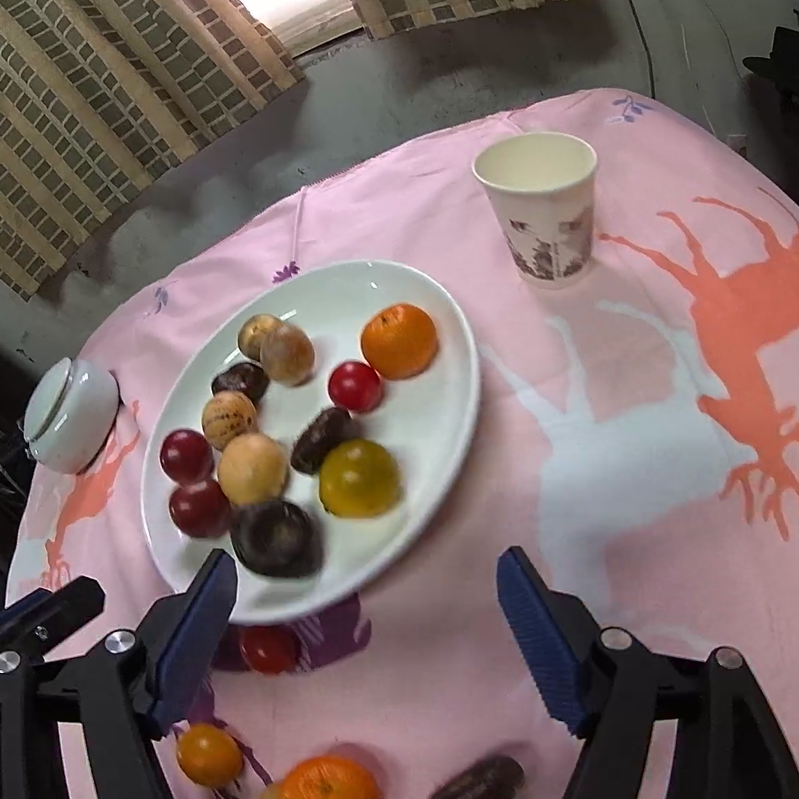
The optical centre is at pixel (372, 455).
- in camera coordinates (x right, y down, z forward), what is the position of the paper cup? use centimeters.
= [8.7, -12.2, 17.8]
